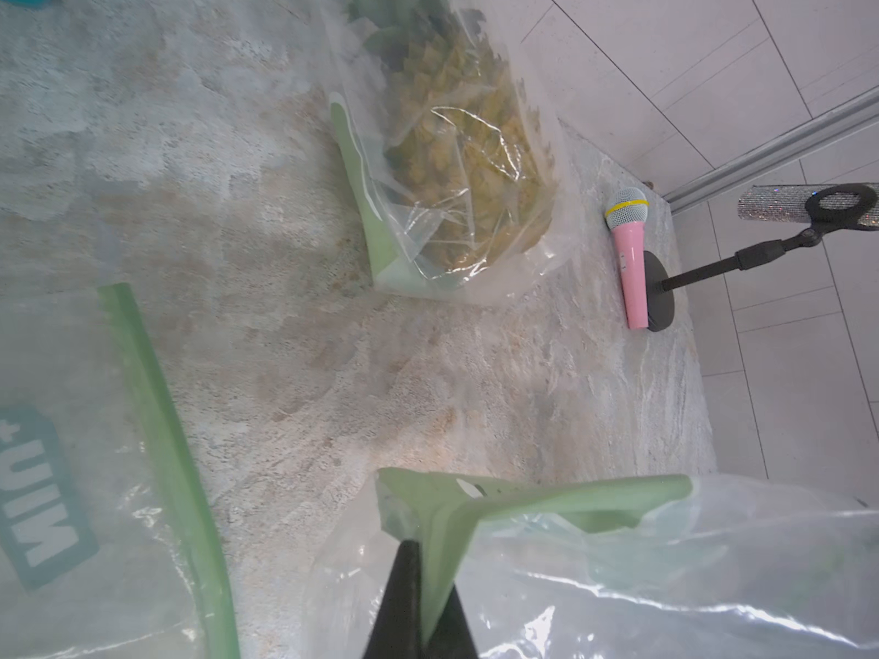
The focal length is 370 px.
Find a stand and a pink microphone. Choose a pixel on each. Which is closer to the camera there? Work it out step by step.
Stand: pixel (829, 218), depth: about 39.5 cm
Pink microphone: pixel (628, 213), depth: about 48.7 cm
Depths: 39.5 < 48.7
Closer to the camera: stand
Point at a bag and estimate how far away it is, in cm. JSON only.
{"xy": [445, 124], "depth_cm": 21.6}
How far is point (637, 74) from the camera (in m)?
0.47
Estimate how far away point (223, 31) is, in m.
0.24
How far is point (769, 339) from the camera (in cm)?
59.1
